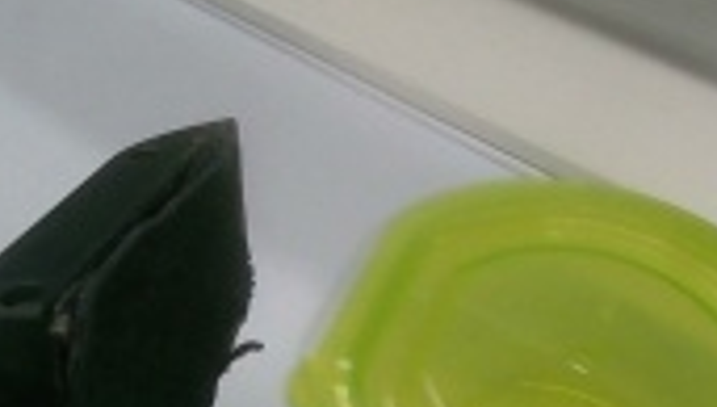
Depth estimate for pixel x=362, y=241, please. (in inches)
11.7 in
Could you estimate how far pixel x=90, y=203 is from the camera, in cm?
8.0 cm
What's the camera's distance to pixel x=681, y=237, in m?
0.210 m
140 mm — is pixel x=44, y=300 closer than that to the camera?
yes
